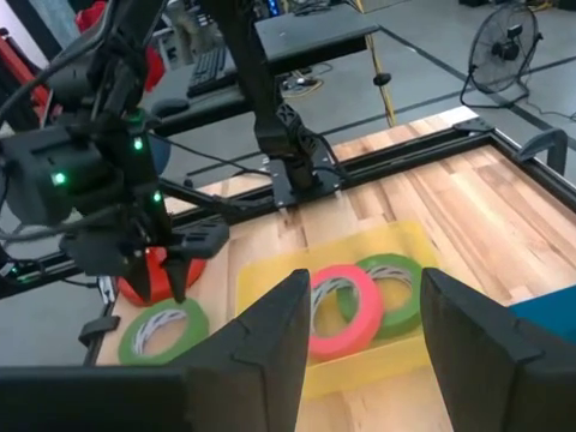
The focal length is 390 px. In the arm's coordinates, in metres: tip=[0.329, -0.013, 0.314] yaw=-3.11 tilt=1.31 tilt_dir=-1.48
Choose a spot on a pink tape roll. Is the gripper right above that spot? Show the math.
Pink tape roll: pixel (341, 346)
Going straight down, the gripper lands: below the picture
Offset right in the picture ~ -0.068 m
Offset up in the picture ~ 0.191 m
Picture right, in the arm's axes = (cos(yaw), sin(yaw)) = (cos(-3.11), sin(-3.11)) = (-1.000, -0.032)
Picture up, in the arm's axes = (-sin(yaw), cos(yaw)) = (0.032, -1.000)
Move = offset right * picture right + offset up * picture up = -0.068 * (-1.000, -0.032) + 0.191 * (0.032, -1.000) = (0.074, -0.189) m
Goal = tip + move = (0.329, -0.013) + (0.074, -0.189) = (0.403, -0.202) m
Distance to move = sqrt(0.074**2 + (-0.189)**2) = 0.203 m
Lined up (within 0.02 m)? 0.203 >= 0.02, so no
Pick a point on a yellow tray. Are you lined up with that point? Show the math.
Yellow tray: pixel (395, 355)
Going straight down, the gripper lands: below the picture
Offset right in the picture ~ -0.010 m
Offset up in the picture ~ 0.168 m
Picture right, in the arm's axes = (cos(yaw), sin(yaw)) = (cos(-3.11), sin(-3.11)) = (-1.000, -0.032)
Picture up, in the arm's axes = (-sin(yaw), cos(yaw)) = (0.032, -1.000)
Move = offset right * picture right + offset up * picture up = -0.010 * (-1.000, -0.032) + 0.168 * (0.032, -1.000) = (0.015, -0.168) m
Goal = tip + move = (0.329, -0.013) + (0.015, -0.168) = (0.344, -0.181) m
Distance to move = sqrt(0.015**2 + (-0.168)**2) = 0.169 m
Lined up (within 0.02 m)? 0.169 >= 0.02, so no
